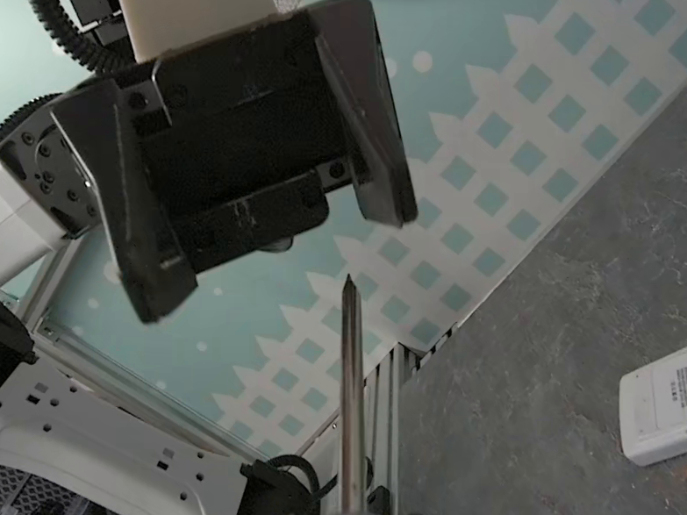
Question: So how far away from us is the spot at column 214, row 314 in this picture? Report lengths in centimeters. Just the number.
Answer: 78.9

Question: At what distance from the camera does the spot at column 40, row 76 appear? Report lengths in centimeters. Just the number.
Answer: 65.6

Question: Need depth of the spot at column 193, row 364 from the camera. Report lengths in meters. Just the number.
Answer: 0.828

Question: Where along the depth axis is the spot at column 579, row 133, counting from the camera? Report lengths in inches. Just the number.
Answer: 24.9

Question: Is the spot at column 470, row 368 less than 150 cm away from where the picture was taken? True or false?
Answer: True

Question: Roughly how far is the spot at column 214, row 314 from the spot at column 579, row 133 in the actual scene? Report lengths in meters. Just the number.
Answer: 0.495

